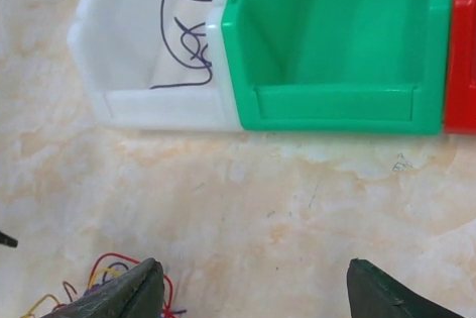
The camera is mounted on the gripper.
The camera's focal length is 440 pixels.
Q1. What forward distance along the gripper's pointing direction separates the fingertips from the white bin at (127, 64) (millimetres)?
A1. 220 mm.

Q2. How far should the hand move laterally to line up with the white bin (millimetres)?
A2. Left 104 mm.

